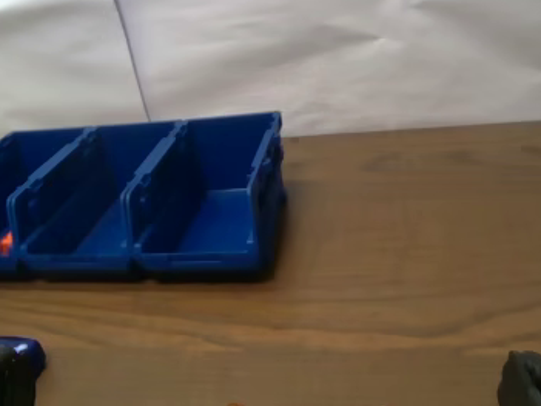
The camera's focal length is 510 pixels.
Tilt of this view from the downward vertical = 59 deg
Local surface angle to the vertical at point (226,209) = 89 deg
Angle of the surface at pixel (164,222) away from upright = 5 deg
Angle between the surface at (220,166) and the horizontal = 80 deg
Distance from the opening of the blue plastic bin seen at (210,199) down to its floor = 77 mm
